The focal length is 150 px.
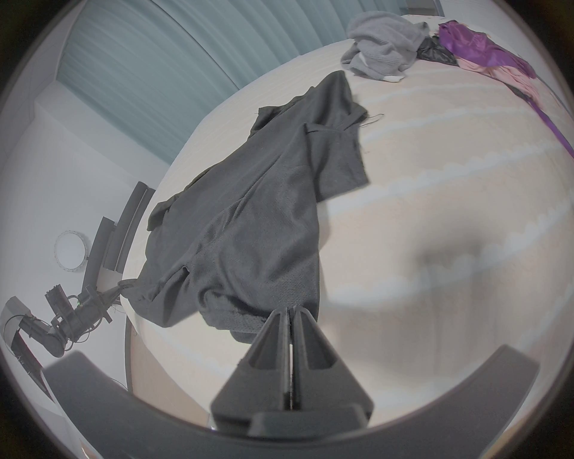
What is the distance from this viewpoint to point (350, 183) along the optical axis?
126 millimetres

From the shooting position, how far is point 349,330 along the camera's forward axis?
0.289ft

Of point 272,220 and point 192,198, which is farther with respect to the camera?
point 192,198

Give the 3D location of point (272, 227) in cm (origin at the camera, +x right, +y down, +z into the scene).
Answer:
(-1.2, -0.2, 13.0)

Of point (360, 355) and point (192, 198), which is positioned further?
point (192, 198)

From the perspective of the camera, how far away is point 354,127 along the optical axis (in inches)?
5.92

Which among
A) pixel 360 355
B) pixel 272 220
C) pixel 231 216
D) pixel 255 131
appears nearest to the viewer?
pixel 360 355

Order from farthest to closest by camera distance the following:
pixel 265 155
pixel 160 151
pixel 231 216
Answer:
1. pixel 160 151
2. pixel 265 155
3. pixel 231 216

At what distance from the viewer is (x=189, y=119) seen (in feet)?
4.23

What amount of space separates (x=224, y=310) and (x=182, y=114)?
6.593ft

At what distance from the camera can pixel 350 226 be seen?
0.380ft

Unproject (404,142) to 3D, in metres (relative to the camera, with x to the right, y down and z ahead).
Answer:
(0.116, -0.085, 0.116)

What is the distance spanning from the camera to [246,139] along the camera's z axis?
28.1 centimetres

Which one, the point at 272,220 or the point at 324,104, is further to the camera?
the point at 324,104

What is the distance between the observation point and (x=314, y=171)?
13.8 cm

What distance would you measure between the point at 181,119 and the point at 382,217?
2.08 meters

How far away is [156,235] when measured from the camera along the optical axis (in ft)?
1.07

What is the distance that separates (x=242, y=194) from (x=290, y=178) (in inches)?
3.18

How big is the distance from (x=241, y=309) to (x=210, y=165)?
13.03 inches

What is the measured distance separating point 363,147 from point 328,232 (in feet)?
0.32

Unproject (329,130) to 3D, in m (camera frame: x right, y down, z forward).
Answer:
(0.047, -0.108, 0.147)

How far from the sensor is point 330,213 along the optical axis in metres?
0.13

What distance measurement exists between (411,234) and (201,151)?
0.58 m
